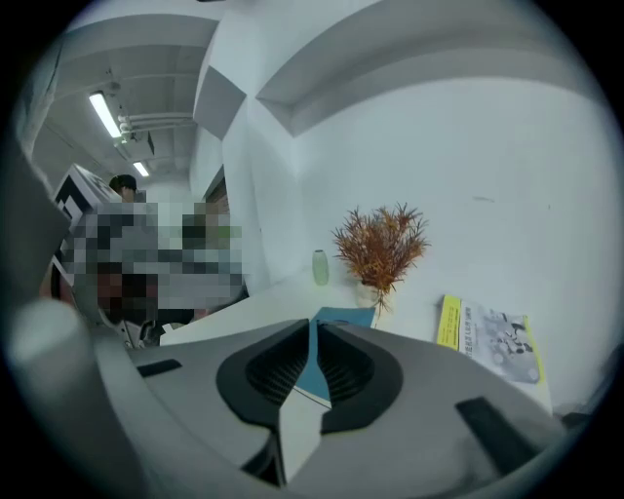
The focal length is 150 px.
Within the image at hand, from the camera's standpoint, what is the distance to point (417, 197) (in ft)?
0.961

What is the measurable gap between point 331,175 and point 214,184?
1475 millimetres

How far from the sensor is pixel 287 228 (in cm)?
55.5

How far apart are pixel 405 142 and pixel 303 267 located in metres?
0.561

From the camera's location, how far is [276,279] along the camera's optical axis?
55.1 centimetres

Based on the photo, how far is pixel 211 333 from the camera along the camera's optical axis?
308 millimetres

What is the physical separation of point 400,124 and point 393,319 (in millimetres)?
476

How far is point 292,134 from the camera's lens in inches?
19.68

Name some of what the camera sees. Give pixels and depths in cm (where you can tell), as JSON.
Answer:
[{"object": "small green vase", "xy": [320, 266], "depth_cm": 47.6}, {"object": "yellow-edged booklet", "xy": [488, 335]}, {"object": "white pot", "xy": [367, 294], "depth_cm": 33.6}]

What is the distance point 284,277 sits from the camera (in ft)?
1.884

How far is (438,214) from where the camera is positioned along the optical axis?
271 millimetres

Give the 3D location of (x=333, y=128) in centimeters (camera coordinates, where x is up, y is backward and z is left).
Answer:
(37.4, -38.2, -6.6)

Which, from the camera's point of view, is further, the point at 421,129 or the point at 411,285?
the point at 411,285

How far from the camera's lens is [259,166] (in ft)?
1.454

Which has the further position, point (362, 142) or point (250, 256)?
point (250, 256)

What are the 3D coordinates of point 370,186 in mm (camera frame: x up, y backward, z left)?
(167, -367, -159)

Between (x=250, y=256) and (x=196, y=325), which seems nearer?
(x=196, y=325)

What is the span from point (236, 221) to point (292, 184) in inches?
13.86
